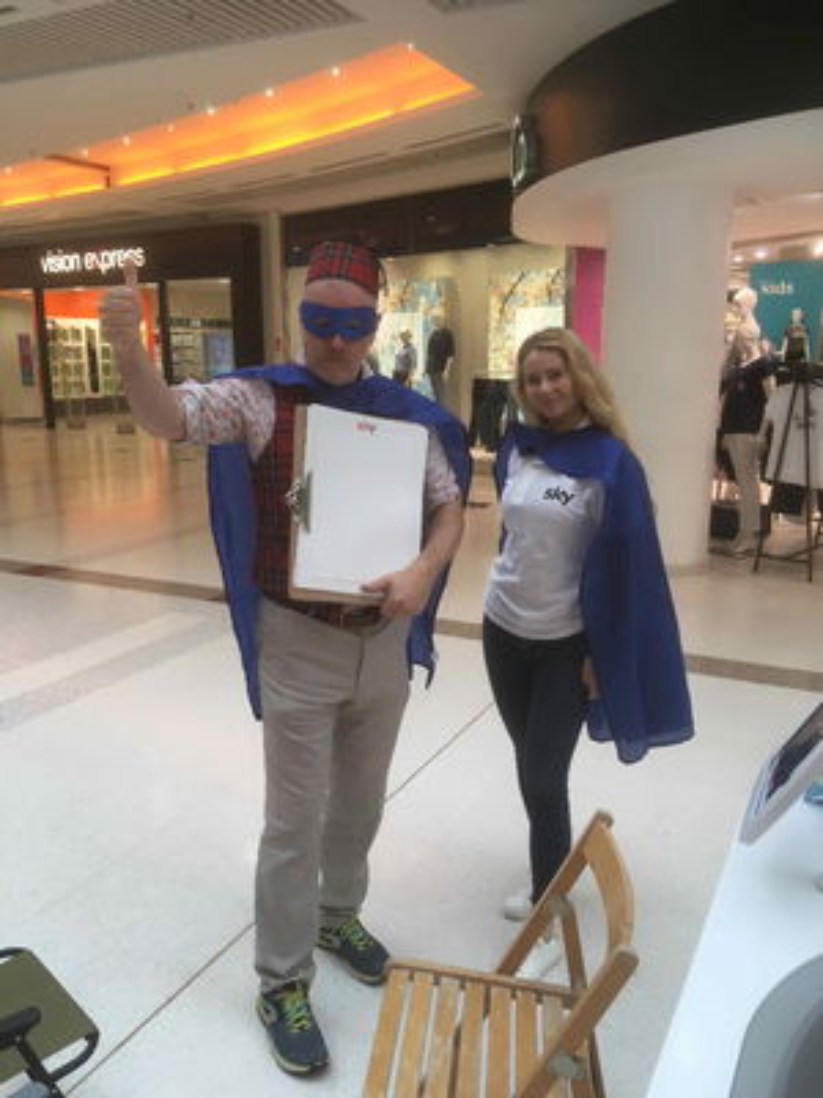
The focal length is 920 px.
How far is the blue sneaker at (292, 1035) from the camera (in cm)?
218.1
